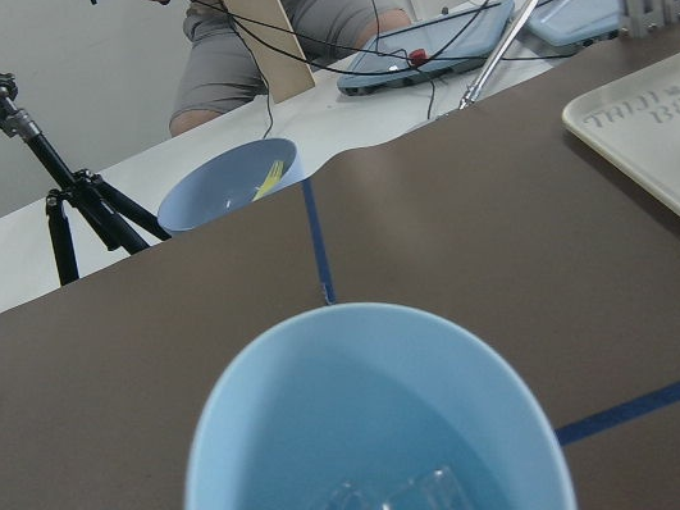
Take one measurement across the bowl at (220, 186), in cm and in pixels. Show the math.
Physical size ≈ 19.3 cm
Edges: (158, 214), (296, 150)
Size in pixels = sqrt((296 - 158)^2 + (214 - 150)^2) = 152 px
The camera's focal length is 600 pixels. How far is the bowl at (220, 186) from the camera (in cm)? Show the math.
Depth = focal length * physical size / size in pixels = 600 * 19.3 / 152 = 76.2 cm
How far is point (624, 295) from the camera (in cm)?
35.6
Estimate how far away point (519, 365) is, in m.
0.35
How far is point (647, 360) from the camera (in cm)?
31.6
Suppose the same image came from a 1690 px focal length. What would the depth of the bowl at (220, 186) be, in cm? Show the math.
Depth = focal length * physical size / size in pixels = 1690 * 19.3 / 152 = 214.6 cm
